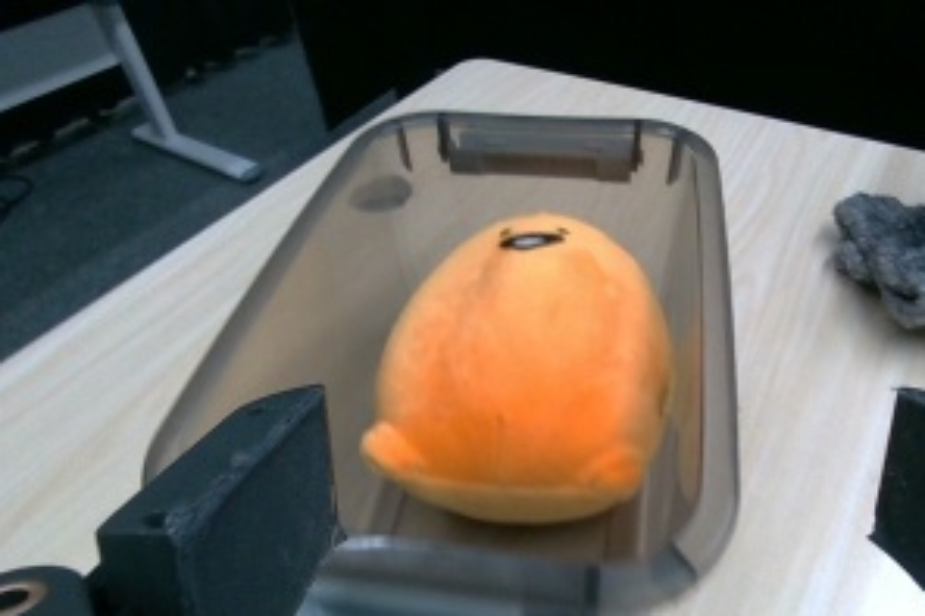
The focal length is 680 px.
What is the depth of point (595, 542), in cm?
30.9
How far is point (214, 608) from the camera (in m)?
0.066
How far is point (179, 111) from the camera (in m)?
2.157
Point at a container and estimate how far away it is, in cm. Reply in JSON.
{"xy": [467, 614], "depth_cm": 17.3}
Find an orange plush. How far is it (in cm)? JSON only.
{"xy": [526, 358], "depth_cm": 25.3}
